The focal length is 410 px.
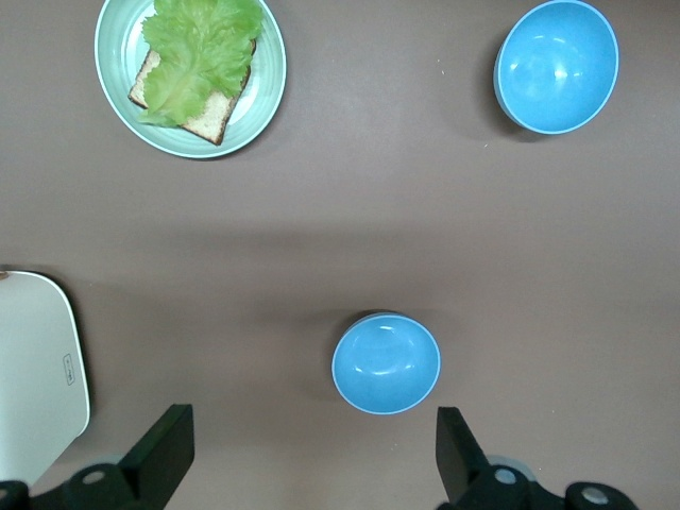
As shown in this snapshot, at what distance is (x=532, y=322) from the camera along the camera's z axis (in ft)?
1.848

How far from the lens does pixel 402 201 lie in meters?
0.513

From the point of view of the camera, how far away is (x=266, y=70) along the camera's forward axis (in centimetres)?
46.6

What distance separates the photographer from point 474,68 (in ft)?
1.583

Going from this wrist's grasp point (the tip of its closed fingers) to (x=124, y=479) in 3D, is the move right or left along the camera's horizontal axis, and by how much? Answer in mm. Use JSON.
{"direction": "left", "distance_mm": 46}

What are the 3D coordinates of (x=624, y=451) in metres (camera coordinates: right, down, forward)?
(0.430, 0.293, 0.624)

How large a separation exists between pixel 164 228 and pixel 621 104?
0.582 metres

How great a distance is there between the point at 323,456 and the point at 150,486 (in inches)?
20.72

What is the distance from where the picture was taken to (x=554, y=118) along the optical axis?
1.585 feet

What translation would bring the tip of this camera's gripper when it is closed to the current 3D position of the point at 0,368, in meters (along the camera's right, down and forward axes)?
(-0.305, 0.038, 0.212)

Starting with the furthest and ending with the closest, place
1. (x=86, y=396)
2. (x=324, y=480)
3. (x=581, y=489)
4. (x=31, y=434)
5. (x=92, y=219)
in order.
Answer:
(x=324, y=480), (x=86, y=396), (x=92, y=219), (x=31, y=434), (x=581, y=489)

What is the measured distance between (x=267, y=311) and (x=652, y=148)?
53.3 cm

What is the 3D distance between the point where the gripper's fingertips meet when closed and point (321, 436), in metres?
0.463

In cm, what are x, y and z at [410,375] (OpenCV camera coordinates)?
(8.8, 15.2, 54.0)

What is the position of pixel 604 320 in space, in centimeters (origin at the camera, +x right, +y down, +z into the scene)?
(36.3, 8.5, 56.9)

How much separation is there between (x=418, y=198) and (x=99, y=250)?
40.0 centimetres

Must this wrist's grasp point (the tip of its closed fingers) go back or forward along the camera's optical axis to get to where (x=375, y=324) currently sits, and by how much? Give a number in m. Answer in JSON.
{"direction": "forward", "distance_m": 0.375}

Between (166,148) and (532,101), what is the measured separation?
0.434 m

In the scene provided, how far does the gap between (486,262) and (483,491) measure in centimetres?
46.9

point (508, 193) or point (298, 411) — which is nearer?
point (508, 193)

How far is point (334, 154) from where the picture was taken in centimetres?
49.5

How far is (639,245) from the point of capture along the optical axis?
1.790 feet

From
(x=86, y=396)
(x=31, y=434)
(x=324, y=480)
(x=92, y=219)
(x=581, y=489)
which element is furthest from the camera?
(x=324, y=480)

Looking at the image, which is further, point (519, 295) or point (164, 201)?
point (519, 295)

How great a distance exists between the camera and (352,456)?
0.597 m

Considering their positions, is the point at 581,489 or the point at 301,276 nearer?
the point at 581,489

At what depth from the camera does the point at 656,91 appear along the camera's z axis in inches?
19.70
